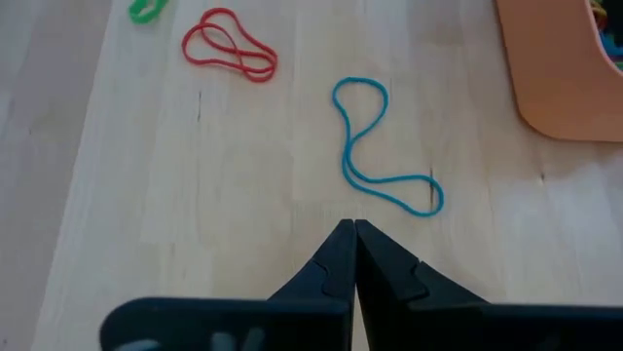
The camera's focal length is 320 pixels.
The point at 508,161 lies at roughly 23 cm from the camera.
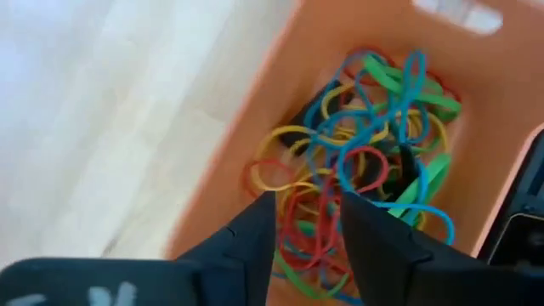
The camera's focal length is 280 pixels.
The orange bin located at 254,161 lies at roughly 18 cm from the camera.
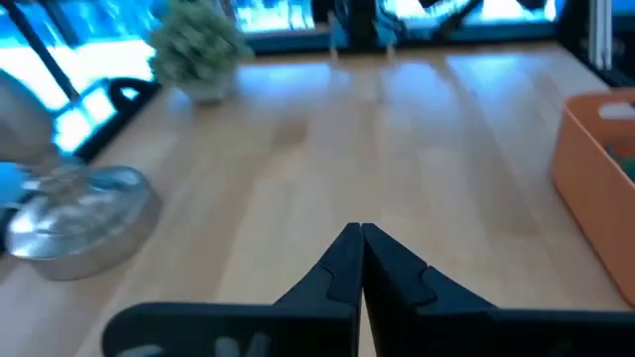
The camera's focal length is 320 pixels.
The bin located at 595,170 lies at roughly 25 cm from the camera.
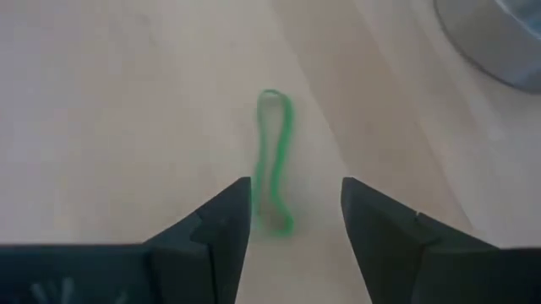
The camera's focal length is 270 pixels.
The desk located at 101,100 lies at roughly 15 cm from the camera.
